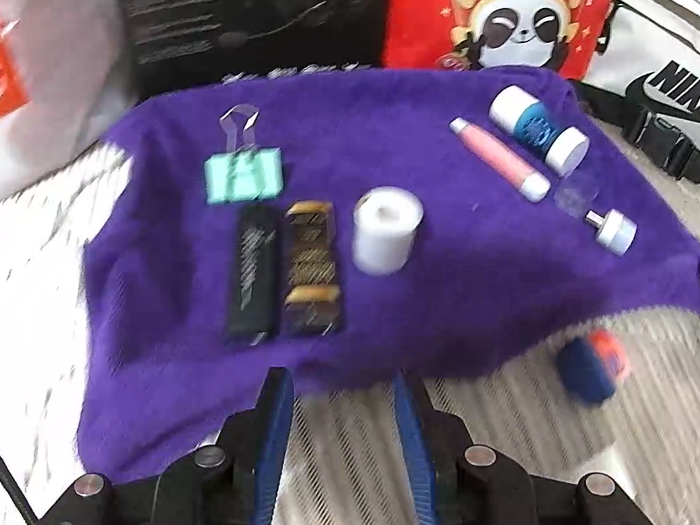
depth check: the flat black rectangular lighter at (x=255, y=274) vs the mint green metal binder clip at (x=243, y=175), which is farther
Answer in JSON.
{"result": "mint green metal binder clip"}

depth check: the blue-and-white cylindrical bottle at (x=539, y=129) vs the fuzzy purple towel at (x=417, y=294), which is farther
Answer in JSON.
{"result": "blue-and-white cylindrical bottle"}

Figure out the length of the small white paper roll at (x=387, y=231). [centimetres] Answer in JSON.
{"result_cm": 4.6}

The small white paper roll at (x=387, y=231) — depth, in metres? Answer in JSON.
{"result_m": 0.183}

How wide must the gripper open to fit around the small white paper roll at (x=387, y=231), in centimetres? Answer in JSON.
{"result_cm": 3.0}

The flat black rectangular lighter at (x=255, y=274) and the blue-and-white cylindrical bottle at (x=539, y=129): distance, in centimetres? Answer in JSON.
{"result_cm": 22.1}

